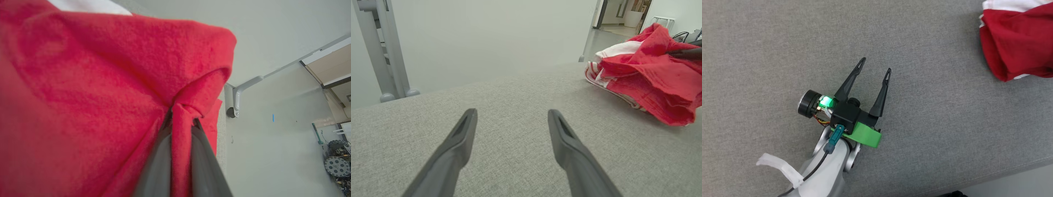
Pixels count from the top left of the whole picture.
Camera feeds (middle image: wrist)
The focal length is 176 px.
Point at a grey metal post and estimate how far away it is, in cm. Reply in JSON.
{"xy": [381, 53], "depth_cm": 47.5}
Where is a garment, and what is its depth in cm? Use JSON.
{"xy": [665, 79], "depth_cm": 24.7}
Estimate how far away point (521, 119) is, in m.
0.230
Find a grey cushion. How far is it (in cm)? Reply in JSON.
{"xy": [492, 100], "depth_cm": 27.2}
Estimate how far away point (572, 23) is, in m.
0.864
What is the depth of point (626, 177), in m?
0.167
